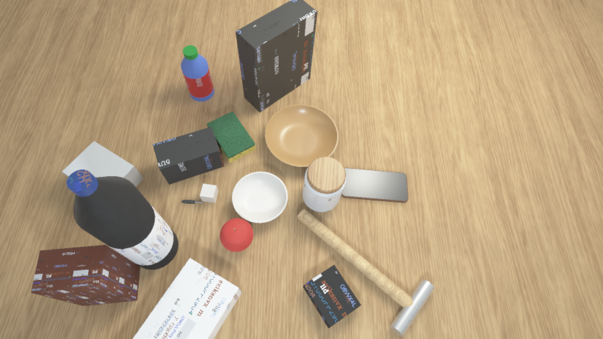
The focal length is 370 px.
How far back from the lens is the bottle @ (122, 219) (inches)? 19.7 in
does the camera sit more than 20 in from the jar @ (324, 183)
Yes or no? Yes
I want to know how far the box @ (276, 52) is from the camera. Answer in inches. 29.8 in
what is distance of the point at (355, 9) to the camera
Answer in inches. 42.0 in
